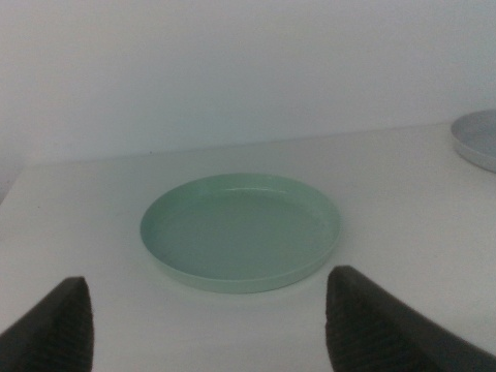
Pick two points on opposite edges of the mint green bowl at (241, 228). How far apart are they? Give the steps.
Real span: about 18.5 cm
Edges: (141, 233), (337, 233)
Apparent span = 337 - 141 = 196 px
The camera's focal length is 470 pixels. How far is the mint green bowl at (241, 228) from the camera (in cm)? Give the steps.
Depth = focal length * real span / apparent span = 470 * 18.5 / 196 = 44.4 cm
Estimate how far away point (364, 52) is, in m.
0.613
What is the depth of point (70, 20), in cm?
57.6
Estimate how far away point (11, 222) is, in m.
0.523
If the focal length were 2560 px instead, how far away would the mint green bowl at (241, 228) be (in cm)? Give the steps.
Depth = focal length * real span / apparent span = 2560 * 18.5 / 196 = 241.6 cm
